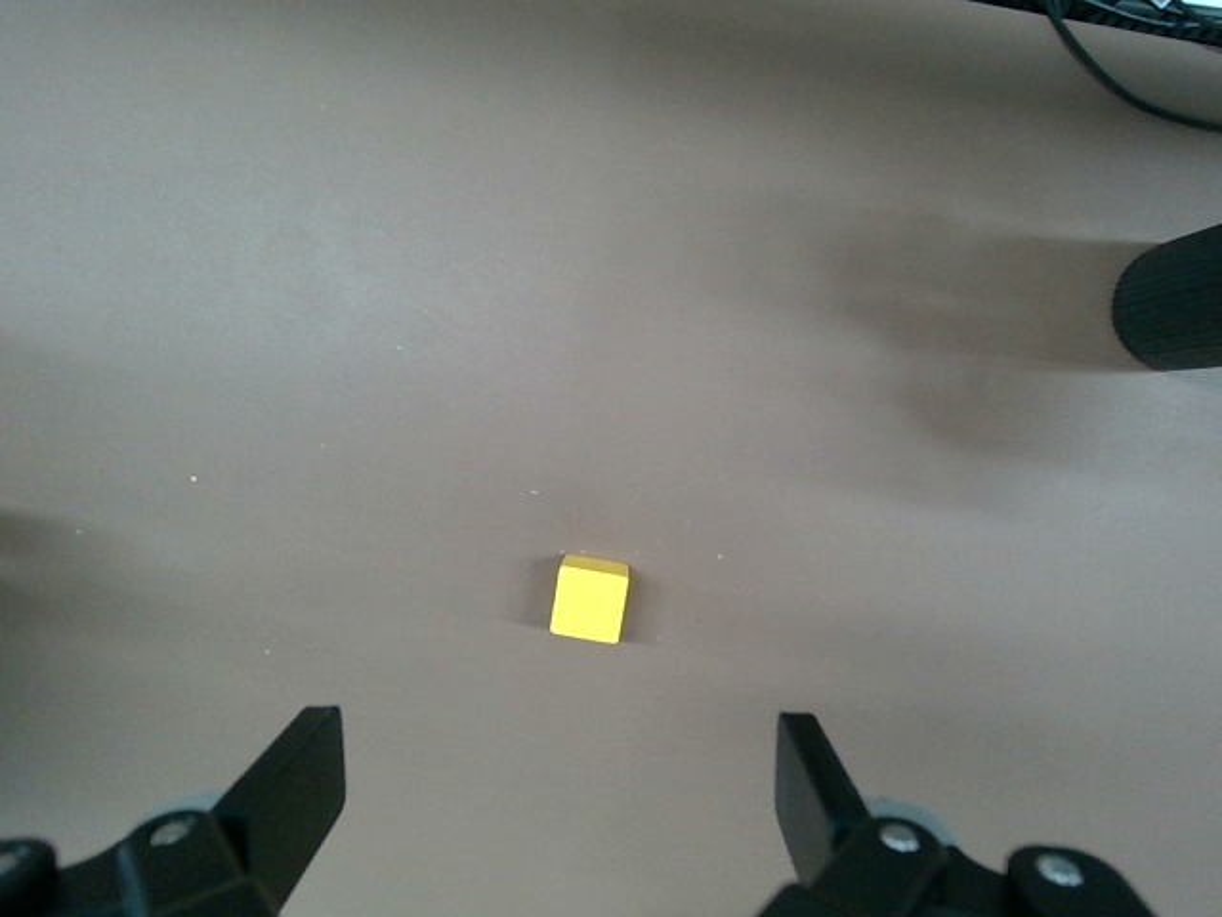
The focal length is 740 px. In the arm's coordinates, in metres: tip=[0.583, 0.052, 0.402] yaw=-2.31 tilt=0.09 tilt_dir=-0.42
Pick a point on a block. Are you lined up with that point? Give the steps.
Block: pixel (592, 587)
Going straight down, the gripper lands at: (611, 522)
Error right in the picture ≈ -0.012 m
Error up in the picture ≈ -0.041 m
Picture right, in the arm's axes = (cos(yaw), sin(yaw)) = (cos(-2.31), sin(-2.31)) = (-0.674, -0.739)
Picture up, in the arm's axes = (-sin(yaw), cos(yaw)) = (0.739, -0.674)
Move = error right × picture right + error up × picture up = -0.012 × (-0.674, -0.739) + (-0.041) × (0.739, -0.674) = (-0.022, 0.037) m
New position = tip + move = (0.583, 0.052) + (-0.022, 0.037) = (0.561, 0.089) m
Distance to move = √((-0.022)² + 0.037²) = 0.043 m
Lined up (within 0.02 m)? 0.043 ≥ 0.02, so no
